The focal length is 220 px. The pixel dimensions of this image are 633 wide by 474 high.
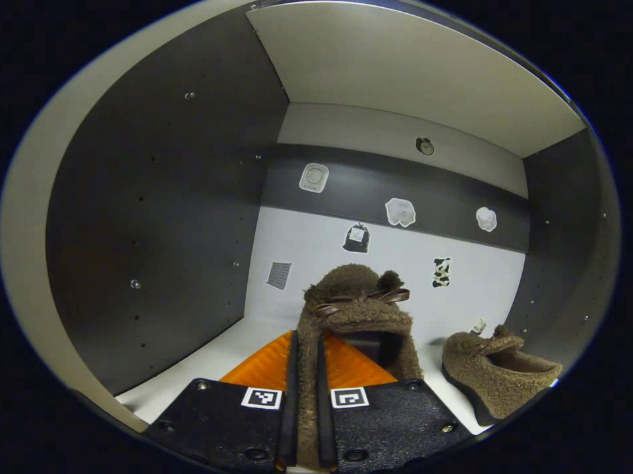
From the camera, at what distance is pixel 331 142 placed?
0.928ft

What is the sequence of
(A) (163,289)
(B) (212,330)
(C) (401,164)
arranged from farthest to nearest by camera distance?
(C) (401,164) > (B) (212,330) > (A) (163,289)

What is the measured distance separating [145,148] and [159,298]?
0.129m

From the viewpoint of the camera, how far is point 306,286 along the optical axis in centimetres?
28.9

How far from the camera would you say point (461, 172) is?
0.845 ft

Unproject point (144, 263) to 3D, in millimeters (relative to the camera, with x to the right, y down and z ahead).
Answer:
(-121, 21, 112)

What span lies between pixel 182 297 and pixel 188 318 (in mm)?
31

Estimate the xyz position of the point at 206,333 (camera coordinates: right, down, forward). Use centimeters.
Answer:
(-13.1, 13.1, 20.2)

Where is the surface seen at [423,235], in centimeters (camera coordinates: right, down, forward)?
(15.0, -0.3, 26.8)

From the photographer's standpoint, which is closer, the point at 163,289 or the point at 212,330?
the point at 163,289

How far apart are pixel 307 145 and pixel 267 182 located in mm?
87

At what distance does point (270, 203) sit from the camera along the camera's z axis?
0.293 metres

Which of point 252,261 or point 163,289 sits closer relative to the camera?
point 163,289

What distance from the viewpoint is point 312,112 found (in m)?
0.287

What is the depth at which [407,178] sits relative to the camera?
0.884ft

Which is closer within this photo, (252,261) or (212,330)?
(212,330)

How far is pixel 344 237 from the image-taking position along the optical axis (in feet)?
0.925

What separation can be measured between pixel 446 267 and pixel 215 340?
1.101 ft

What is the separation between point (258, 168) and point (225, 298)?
0.200 m

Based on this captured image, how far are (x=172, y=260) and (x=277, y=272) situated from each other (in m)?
0.168

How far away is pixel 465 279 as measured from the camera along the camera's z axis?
0.841 feet

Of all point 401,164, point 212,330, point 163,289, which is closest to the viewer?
point 163,289

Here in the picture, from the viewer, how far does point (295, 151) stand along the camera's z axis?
0.288 m
